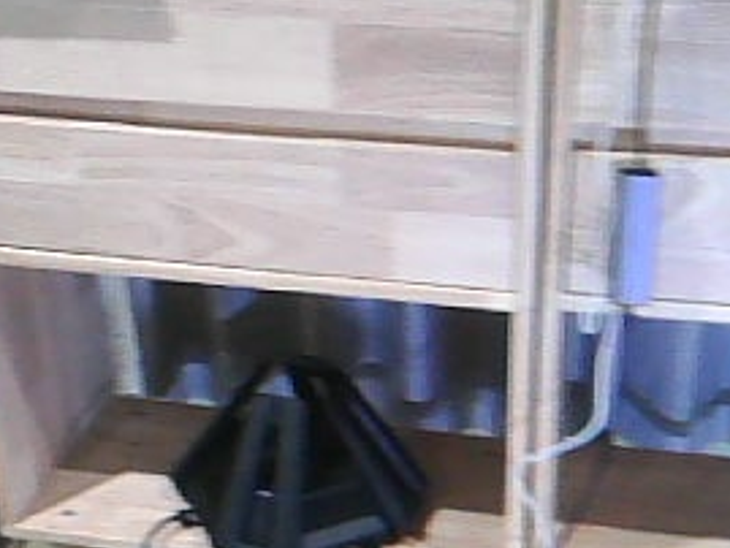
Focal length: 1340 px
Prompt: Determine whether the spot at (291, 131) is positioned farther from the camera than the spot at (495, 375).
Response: nope

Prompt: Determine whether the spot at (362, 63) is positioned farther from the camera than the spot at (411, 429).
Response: nope

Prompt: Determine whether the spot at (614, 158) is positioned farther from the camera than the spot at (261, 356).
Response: nope

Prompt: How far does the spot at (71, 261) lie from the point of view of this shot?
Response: 132 centimetres

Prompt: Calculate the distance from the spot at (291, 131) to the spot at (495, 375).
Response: 54 centimetres

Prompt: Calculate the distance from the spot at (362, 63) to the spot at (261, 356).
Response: 62 centimetres

